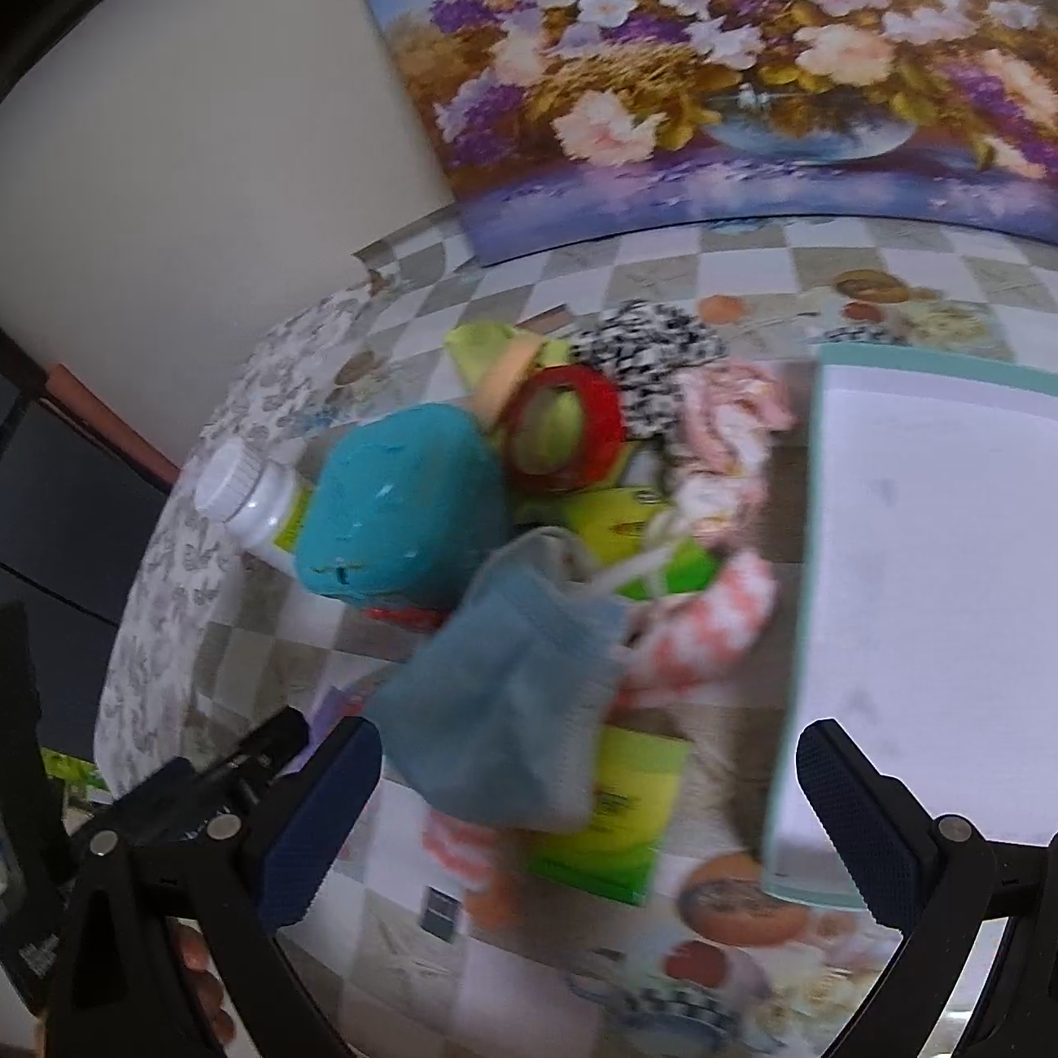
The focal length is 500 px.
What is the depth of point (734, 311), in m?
0.27
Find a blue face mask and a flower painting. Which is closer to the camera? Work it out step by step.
Blue face mask: at (491, 718), depth ≈ 14.1 cm
Flower painting: at (614, 155), depth ≈ 29.5 cm
Depths: 14.1 < 29.5
Closer: blue face mask
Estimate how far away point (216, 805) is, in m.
0.11
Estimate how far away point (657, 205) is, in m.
0.32
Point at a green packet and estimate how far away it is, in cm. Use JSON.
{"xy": [609, 861], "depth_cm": 15.5}
